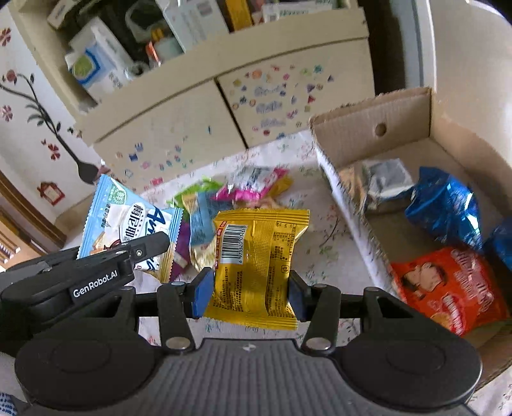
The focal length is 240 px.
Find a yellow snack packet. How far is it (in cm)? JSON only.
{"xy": [255, 240], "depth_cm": 13.7}
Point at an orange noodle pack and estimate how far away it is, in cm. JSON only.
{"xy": [432, 289], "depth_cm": 13.5}
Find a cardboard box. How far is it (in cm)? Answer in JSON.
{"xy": [406, 124], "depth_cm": 24.9}
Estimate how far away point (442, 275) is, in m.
0.14
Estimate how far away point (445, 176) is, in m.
0.16
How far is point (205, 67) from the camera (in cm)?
30.4
